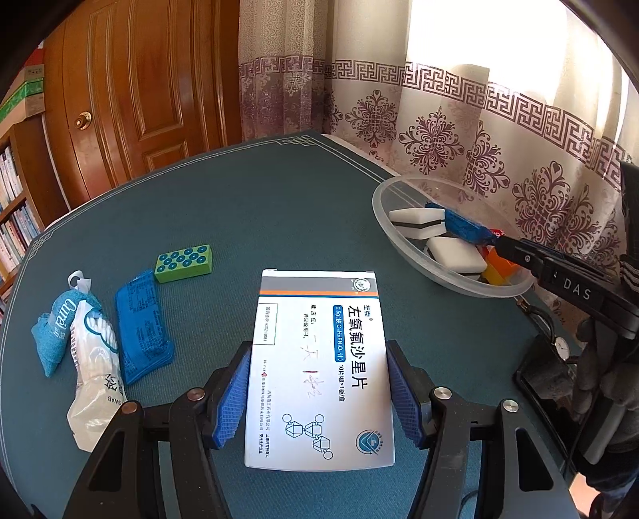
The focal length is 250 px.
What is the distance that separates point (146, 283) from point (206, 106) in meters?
0.894

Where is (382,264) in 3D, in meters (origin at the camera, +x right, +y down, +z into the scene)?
(0.062, -0.016, 0.247)

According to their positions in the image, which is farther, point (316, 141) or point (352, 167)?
point (316, 141)

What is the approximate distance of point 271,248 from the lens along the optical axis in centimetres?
25.5

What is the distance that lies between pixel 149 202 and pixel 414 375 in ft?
1.385

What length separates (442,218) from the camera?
0.241m

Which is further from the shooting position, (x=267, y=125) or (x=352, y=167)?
(x=267, y=125)

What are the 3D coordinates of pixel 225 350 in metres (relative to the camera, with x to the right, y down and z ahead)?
(-0.075, 0.055, 0.177)

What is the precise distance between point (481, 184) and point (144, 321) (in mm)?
457

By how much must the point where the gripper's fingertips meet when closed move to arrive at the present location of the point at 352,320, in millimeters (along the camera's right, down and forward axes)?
(15, -15, -14)

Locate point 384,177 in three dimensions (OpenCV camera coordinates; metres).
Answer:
(0.107, -0.177, 0.384)

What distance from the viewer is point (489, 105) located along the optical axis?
22.0 cm

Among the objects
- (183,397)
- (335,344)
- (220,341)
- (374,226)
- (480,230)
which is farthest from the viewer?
(374,226)

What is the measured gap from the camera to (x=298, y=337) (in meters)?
0.110

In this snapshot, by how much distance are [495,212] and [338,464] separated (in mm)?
381

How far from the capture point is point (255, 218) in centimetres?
28.8

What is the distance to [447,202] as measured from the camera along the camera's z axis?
0.341m

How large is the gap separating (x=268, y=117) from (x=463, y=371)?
25.30 inches

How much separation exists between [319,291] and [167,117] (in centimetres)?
100.1

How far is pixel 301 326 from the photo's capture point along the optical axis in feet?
0.371

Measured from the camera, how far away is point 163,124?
2.134 ft

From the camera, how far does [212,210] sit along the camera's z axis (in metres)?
0.298

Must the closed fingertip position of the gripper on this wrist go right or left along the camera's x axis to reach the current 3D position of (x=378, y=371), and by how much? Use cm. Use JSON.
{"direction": "right", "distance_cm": 2.5}

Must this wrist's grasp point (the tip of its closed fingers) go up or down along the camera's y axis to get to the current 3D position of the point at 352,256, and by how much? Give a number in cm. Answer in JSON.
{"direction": "up", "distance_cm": 6.0}

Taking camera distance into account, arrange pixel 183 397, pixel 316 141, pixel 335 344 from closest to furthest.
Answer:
pixel 183 397 < pixel 335 344 < pixel 316 141

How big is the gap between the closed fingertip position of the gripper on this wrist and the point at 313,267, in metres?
0.119

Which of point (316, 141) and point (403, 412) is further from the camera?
point (316, 141)
